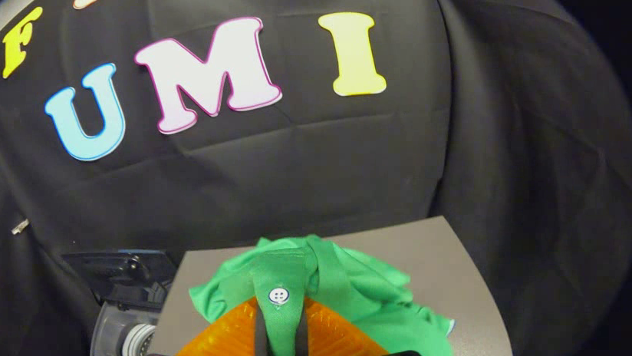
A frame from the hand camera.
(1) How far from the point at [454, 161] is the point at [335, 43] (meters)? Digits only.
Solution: 0.589
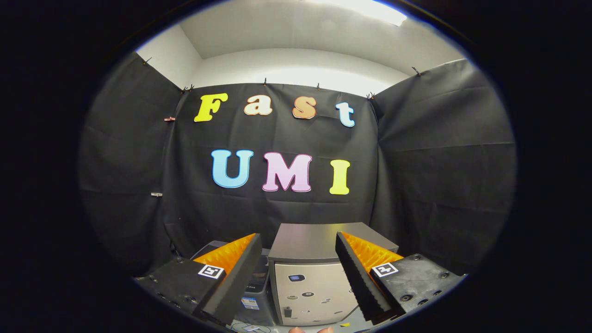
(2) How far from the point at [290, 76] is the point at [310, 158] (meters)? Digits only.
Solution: 1.043
